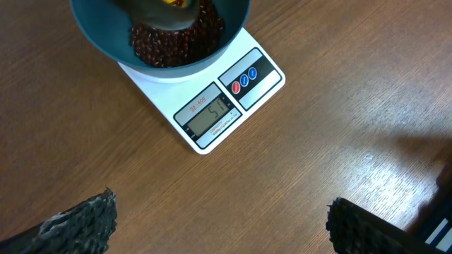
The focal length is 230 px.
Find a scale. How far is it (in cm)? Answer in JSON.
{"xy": [206, 103], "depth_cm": 28.5}
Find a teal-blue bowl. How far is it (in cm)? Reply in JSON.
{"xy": [102, 20], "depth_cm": 24.2}
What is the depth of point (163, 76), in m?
0.231
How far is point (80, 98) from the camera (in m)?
0.296
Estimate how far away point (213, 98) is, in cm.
28.7
